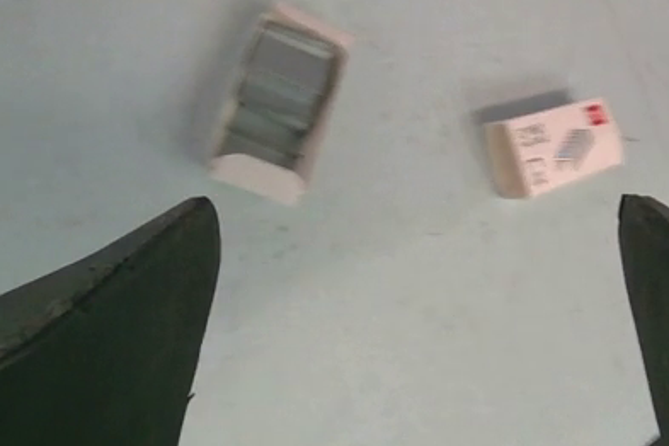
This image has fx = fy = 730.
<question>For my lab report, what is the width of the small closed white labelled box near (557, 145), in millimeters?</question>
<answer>Something like 30 mm.</answer>
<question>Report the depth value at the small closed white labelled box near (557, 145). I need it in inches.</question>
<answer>11.2 in, roughly.</answer>
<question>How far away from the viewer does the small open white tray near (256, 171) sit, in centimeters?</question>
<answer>About 22.3 cm from the camera.</answer>
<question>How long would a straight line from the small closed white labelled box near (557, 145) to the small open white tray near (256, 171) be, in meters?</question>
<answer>Just about 0.120 m.</answer>
